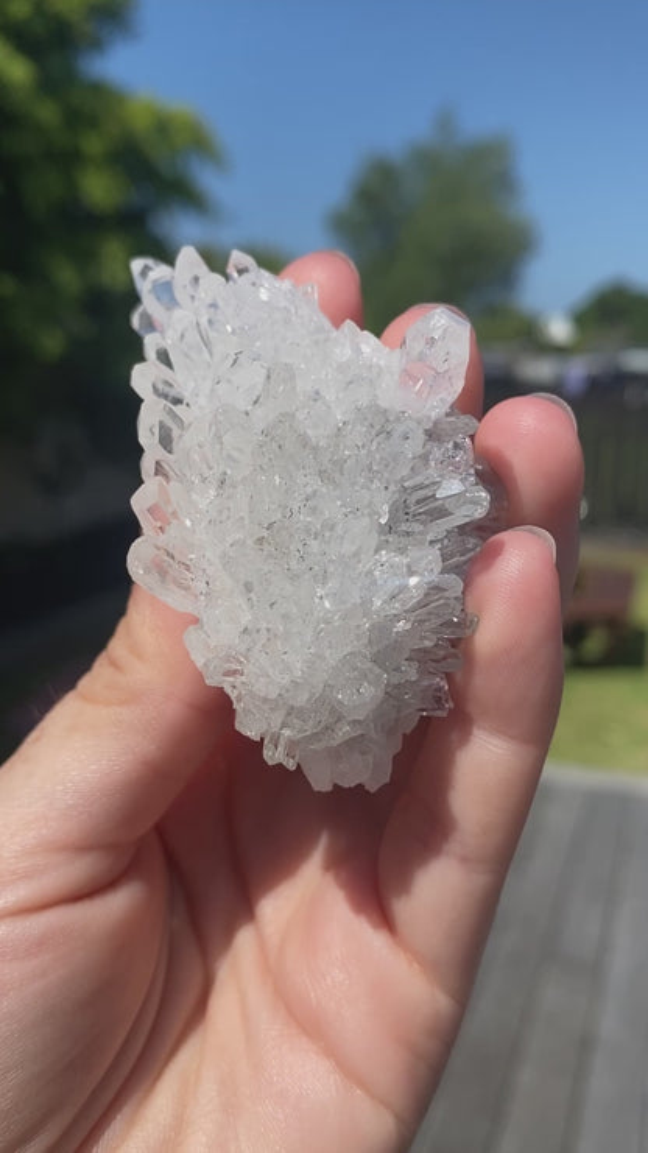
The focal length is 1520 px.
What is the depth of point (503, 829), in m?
0.22
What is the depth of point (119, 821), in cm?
23.1
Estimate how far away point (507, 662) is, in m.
0.22
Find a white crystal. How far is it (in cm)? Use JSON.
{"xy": [306, 510], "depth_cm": 21.4}
